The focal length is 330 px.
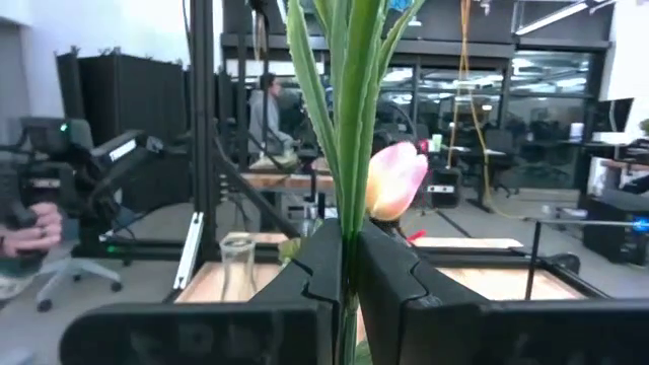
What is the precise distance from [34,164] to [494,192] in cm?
508.0

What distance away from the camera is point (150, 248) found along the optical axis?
2.321ft

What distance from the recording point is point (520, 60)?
15.078 ft

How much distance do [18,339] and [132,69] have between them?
2.618 metres

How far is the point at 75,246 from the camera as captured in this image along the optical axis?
683mm

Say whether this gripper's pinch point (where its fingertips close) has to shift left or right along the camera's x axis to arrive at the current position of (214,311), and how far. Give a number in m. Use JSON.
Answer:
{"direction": "left", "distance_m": 0.022}

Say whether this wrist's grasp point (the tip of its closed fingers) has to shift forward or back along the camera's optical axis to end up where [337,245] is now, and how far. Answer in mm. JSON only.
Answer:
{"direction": "back", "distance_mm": 26}

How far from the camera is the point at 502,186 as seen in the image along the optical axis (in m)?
4.671

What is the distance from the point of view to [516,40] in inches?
176.66

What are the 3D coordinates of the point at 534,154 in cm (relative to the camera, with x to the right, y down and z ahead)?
(304.1, -35.4, 466.7)

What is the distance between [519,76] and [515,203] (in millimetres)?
1829

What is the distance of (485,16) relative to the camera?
4.461 metres

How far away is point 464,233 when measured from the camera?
10.457 feet

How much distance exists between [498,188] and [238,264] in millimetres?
4995

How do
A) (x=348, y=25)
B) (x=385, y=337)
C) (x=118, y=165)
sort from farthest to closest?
(x=118, y=165) → (x=348, y=25) → (x=385, y=337)

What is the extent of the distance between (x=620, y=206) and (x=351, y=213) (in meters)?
3.661

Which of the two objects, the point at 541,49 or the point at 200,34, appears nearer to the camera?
the point at 200,34

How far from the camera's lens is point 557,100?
15.065 feet

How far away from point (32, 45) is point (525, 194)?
6.243m

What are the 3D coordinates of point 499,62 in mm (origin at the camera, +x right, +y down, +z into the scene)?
(2503, -1656, 4613)

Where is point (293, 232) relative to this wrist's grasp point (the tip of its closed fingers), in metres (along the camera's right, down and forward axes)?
(-0.070, 0.090, 0.562)

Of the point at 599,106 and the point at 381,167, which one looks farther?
the point at 599,106

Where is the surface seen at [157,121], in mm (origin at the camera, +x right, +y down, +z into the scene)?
(-1778, -628, 3528)

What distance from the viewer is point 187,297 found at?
55.2 centimetres

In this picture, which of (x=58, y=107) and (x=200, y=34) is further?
(x=58, y=107)

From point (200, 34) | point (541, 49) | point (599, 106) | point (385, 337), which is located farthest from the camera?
point (541, 49)

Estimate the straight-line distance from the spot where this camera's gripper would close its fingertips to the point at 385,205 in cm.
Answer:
36.7
